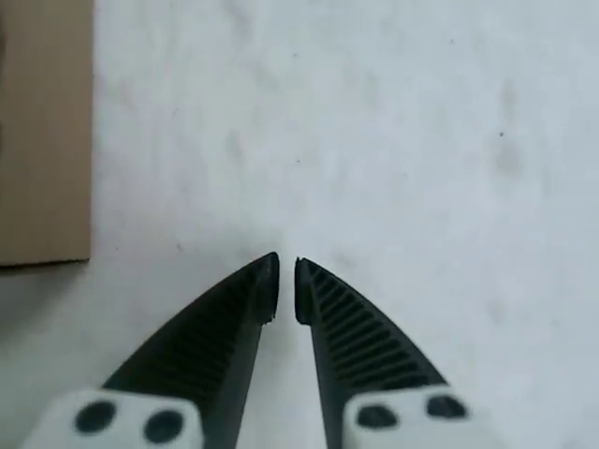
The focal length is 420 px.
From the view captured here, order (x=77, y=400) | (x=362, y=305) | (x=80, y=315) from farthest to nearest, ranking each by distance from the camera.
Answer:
(x=80, y=315)
(x=362, y=305)
(x=77, y=400)

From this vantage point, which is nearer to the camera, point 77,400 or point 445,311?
point 77,400

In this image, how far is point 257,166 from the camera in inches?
5.69

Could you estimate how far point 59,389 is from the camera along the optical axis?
13.8 cm

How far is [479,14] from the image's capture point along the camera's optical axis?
14.7 cm

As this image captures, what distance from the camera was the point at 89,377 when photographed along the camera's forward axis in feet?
0.46

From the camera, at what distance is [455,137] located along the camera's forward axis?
147 mm

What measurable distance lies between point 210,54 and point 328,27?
42 mm

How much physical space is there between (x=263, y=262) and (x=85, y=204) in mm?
62

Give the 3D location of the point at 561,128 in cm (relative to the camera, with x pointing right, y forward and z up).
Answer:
(8.8, 14.8, 3.4)

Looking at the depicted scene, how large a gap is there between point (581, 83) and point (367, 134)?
0.08 metres

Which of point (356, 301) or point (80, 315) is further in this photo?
point (80, 315)

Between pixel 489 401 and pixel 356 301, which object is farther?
pixel 489 401

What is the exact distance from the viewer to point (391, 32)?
0.14m

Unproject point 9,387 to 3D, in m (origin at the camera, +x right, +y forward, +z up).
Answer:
(-0.098, 0.138, -0.053)

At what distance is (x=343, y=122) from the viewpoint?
14.4cm

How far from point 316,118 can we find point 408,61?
0.04 metres

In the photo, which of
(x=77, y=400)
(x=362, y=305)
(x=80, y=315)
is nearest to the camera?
(x=77, y=400)

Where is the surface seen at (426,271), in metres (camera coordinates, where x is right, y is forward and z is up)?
(0.040, 0.146, -0.016)

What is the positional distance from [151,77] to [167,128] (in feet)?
0.06

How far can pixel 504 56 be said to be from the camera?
14.8 centimetres

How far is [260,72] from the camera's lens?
14.4 cm

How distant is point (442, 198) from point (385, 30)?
0.200ft
